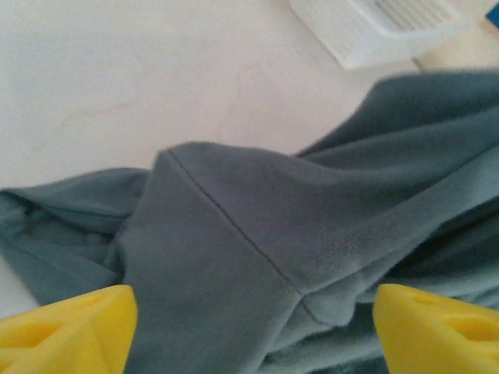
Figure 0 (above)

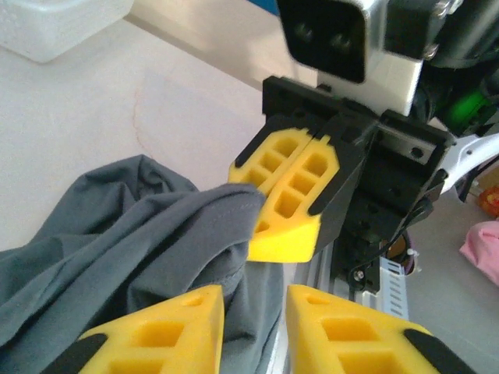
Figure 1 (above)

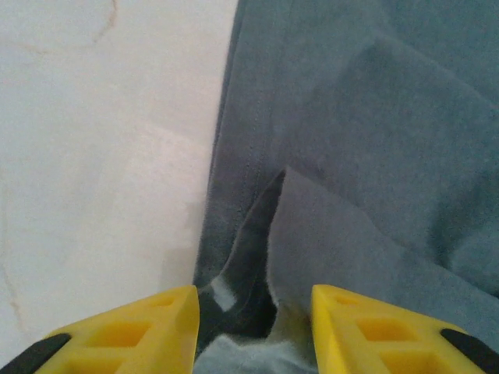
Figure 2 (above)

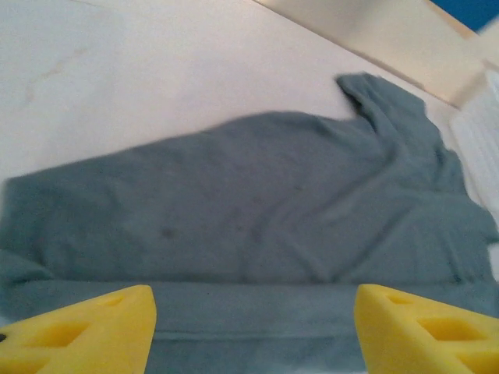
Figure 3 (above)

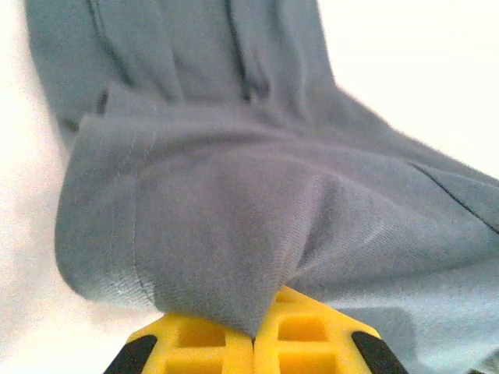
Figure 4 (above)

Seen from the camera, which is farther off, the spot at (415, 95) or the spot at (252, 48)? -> the spot at (415, 95)
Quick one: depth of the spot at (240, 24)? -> approximately 9.9 inches
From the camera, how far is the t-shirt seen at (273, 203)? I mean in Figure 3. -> approximately 12.8 inches
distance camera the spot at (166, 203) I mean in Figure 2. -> approximately 5.5 inches
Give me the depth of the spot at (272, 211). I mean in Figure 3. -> approximately 12.6 inches
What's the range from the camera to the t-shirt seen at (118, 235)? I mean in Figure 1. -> approximately 5.1 inches
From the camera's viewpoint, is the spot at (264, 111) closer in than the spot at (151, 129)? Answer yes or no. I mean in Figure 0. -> no
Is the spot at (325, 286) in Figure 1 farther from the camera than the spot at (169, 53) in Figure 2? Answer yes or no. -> yes
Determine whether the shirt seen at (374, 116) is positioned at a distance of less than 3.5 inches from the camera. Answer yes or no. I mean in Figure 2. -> no
